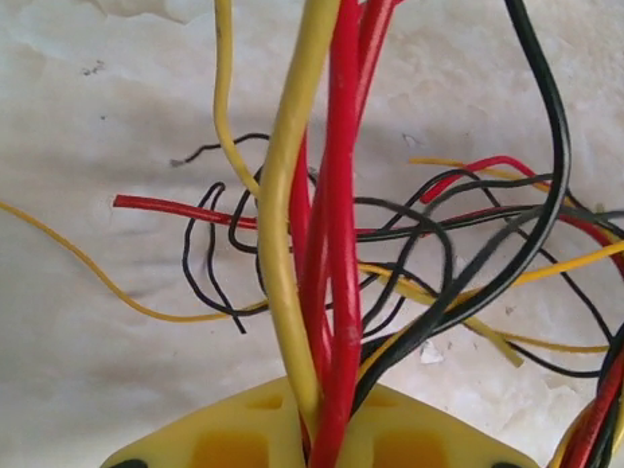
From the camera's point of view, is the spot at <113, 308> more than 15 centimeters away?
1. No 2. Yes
2

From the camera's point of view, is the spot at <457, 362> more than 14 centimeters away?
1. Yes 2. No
1

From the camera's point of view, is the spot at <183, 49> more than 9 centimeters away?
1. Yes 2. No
1

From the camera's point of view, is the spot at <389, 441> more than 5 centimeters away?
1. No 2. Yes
2

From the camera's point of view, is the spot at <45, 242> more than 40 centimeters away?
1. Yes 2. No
2

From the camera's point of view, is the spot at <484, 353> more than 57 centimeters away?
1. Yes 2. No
2

